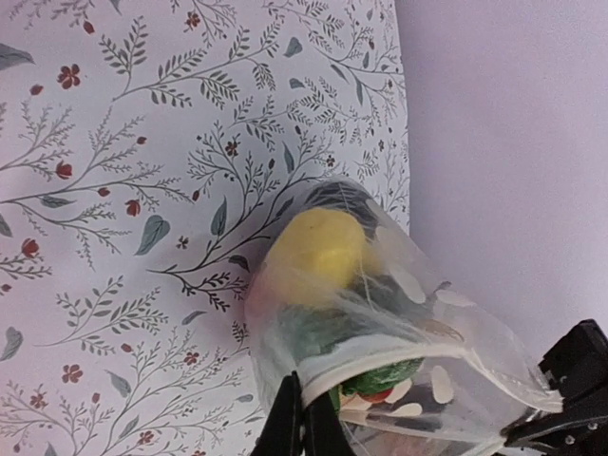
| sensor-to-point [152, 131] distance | 20.6 cm |
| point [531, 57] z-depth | 38.3 cm |
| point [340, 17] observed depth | 34.8 cm |
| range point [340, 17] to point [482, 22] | 27.6 cm |
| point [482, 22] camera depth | 41.4 cm |
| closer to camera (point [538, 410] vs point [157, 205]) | Point [538, 410] |
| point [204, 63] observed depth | 22.8 cm |
